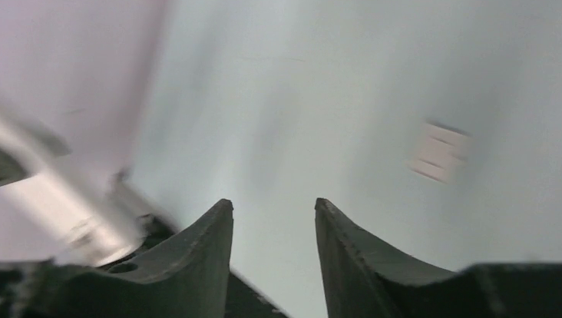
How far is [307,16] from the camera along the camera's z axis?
1.399ft

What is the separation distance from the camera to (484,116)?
0.949ft

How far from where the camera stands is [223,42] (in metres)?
0.527

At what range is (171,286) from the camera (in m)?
0.062

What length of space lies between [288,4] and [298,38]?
0.057 m

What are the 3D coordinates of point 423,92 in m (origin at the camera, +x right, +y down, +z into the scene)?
(0.139, -0.064, 0.325)

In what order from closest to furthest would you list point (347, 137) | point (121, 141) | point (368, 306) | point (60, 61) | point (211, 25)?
point (368, 306)
point (347, 137)
point (211, 25)
point (60, 61)
point (121, 141)

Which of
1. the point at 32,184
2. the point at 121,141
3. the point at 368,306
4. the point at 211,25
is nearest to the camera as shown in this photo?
the point at 368,306

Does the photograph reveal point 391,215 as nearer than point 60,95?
Yes

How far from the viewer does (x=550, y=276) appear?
3.4 cm

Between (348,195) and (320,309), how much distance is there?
132mm

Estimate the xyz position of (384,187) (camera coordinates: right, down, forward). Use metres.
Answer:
(0.105, 0.029, 0.337)

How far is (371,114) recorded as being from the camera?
0.356 m

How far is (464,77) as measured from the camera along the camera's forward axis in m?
0.303

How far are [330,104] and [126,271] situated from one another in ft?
1.131

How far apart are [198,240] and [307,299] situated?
320 mm

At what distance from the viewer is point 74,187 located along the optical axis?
0.197 metres

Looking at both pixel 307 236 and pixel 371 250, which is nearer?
pixel 371 250

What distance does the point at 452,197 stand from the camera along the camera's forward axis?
29.7cm

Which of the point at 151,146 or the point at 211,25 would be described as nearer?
the point at 211,25

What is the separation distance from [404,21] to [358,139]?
13.0 cm

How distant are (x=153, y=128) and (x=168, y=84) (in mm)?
89

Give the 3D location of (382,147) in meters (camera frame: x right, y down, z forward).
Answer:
(0.105, -0.011, 0.344)
